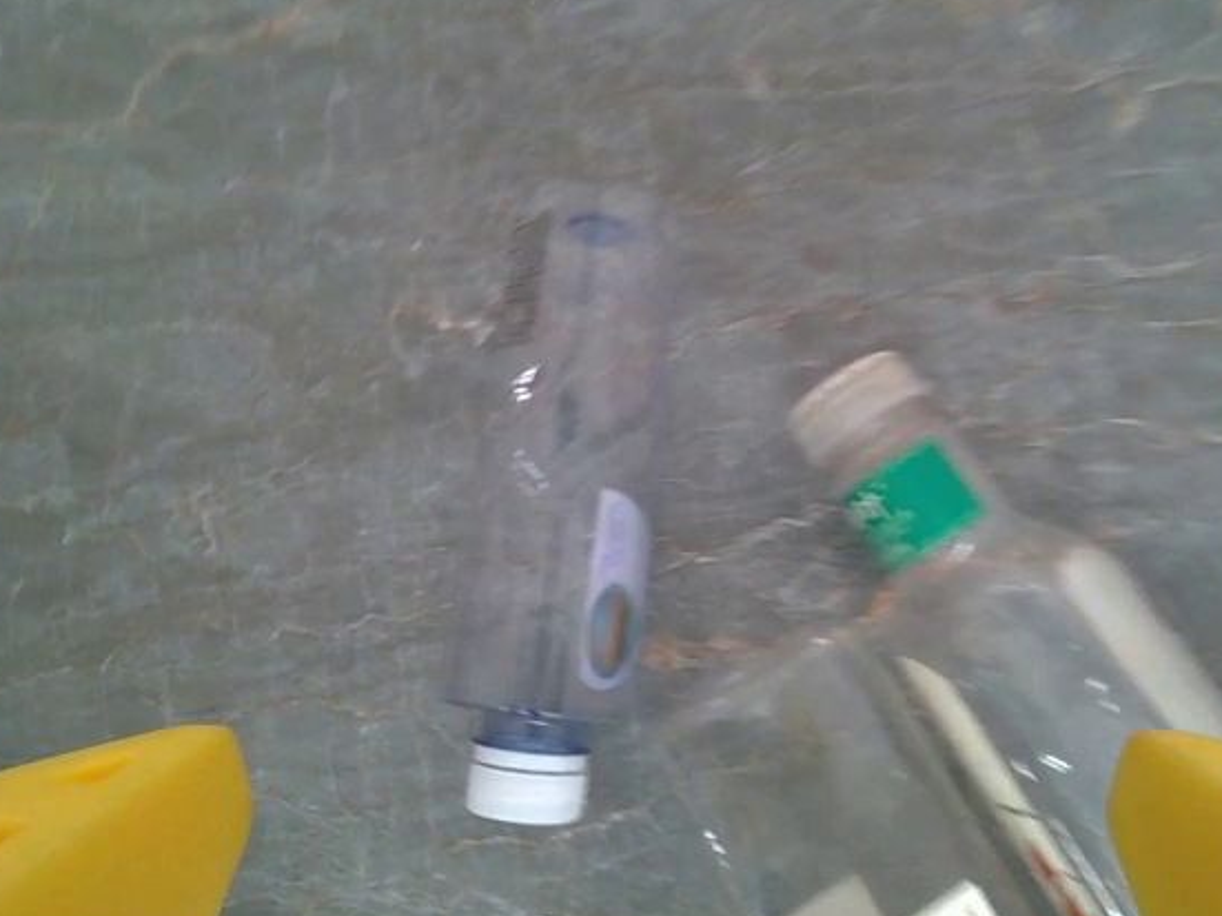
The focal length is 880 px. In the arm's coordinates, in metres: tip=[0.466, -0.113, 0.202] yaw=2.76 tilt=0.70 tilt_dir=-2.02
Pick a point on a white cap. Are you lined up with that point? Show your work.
White cap: at (526, 786)
Spot straight below the gripper: (651, 705)
Gap right in the image ≈ -0.033 m
Gap up in the image ≈ -0.019 m
Image right, in the arm's axes = (cos(yaw), sin(yaw)) = (cos(2.76), sin(2.76)) = (-0.928, 0.372)
Image up, in the arm's axes = (-sin(yaw), cos(yaw)) = (-0.372, -0.928)
Move = gap right · image right + gap up · image up = -0.033 · (-0.928, 0.372) + (-0.019) · (-0.372, -0.928) = (0.038, 0.005) m
Goal = tip + move = (0.466, -0.113) + (0.038, 0.005) = (0.504, -0.108) m
Length of the move = √(0.038² + 0.005²) = 0.038 m
Lined up (within 0.02 m)? 0.038 ≥ 0.02, so no
